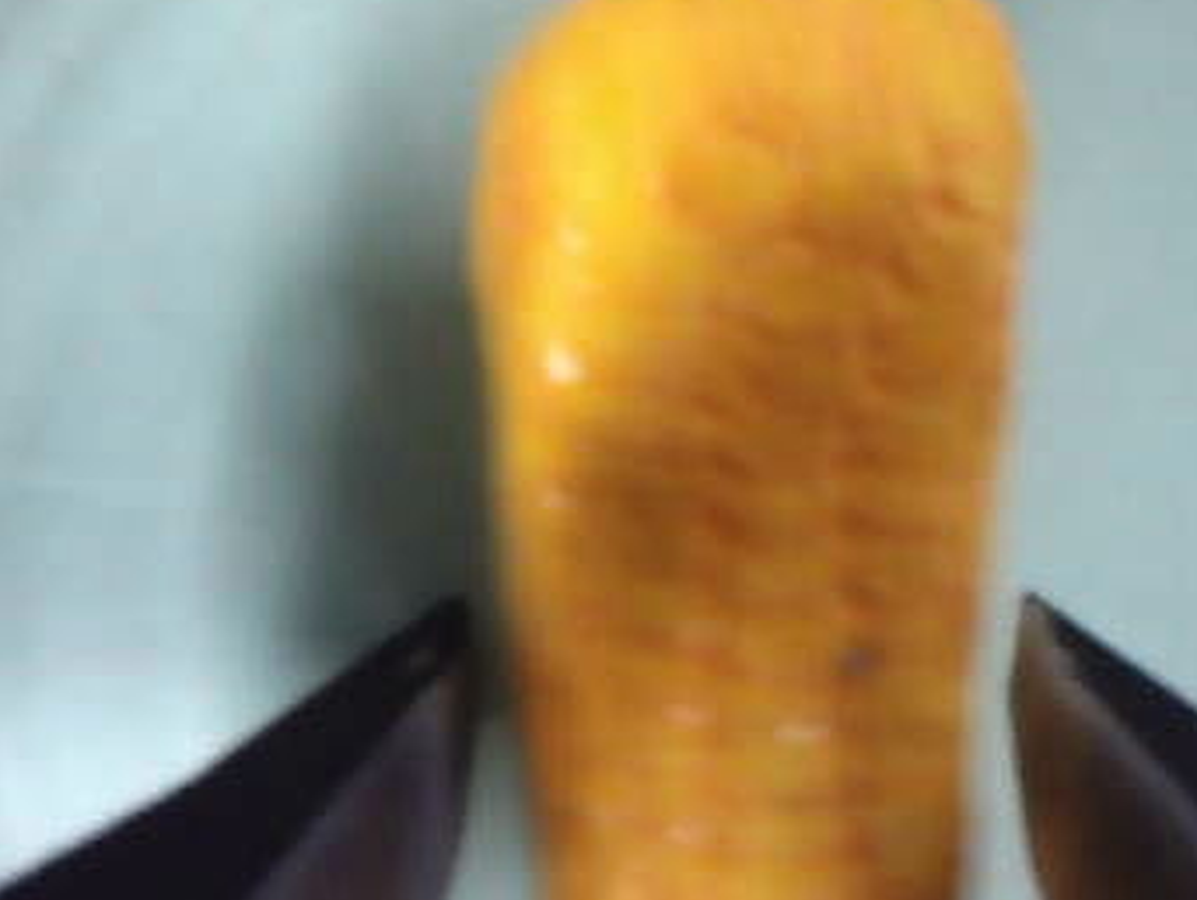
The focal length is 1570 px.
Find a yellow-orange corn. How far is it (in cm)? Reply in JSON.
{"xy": [757, 551], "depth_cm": 10.4}
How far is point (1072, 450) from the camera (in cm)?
14.0
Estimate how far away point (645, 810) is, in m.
0.11
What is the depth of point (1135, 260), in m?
0.14
